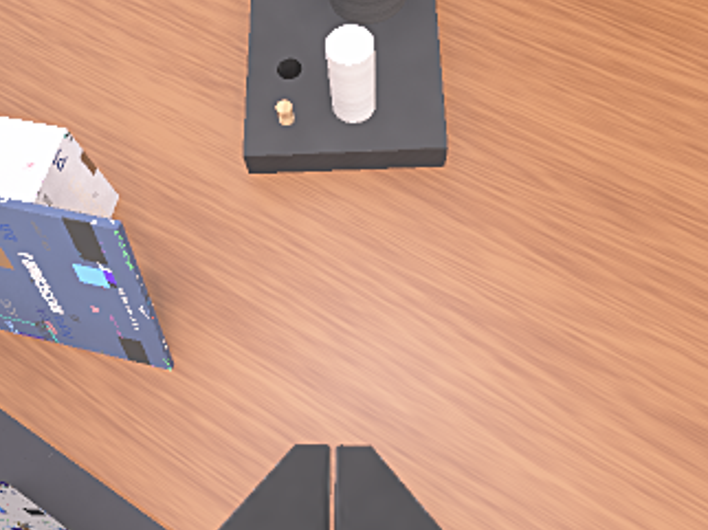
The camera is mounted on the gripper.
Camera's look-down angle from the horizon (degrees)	69
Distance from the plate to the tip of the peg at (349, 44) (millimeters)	51
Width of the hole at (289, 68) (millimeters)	14
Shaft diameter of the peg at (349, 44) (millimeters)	24
